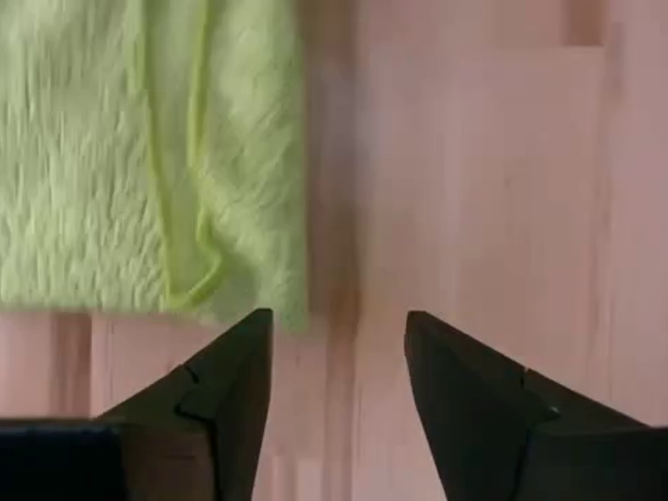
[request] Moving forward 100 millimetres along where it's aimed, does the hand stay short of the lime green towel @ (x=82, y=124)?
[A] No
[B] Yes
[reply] [A]
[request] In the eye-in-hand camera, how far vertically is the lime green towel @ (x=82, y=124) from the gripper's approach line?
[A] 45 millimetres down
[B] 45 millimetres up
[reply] [B]
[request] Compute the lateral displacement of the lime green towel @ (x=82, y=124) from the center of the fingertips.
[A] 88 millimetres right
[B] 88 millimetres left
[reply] [B]
